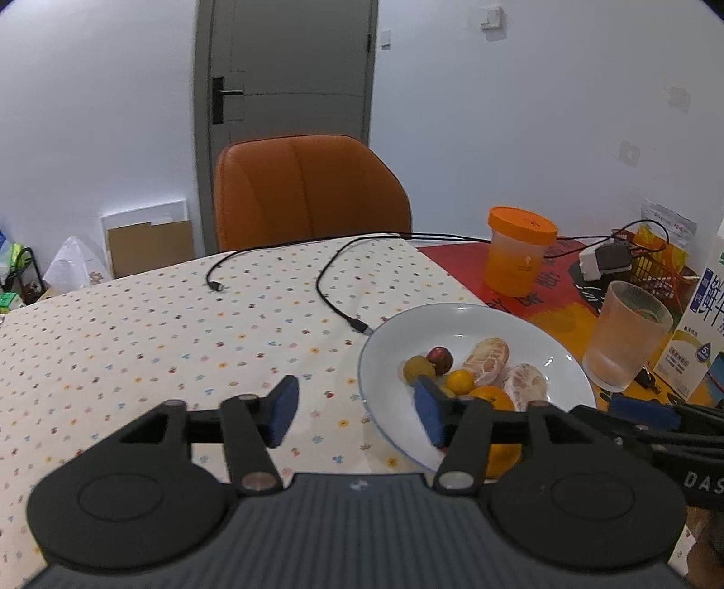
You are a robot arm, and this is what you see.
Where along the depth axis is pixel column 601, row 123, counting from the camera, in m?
Approx. 0.563m.

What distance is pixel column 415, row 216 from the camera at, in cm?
Approx. 141.7cm.

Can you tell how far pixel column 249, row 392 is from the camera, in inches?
Approx. 10.5in.

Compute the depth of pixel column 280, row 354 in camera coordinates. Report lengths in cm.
Approx. 31.0cm.

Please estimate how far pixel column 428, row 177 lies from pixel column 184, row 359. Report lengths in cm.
Approx. 122.1cm.

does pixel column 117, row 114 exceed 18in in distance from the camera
Yes.

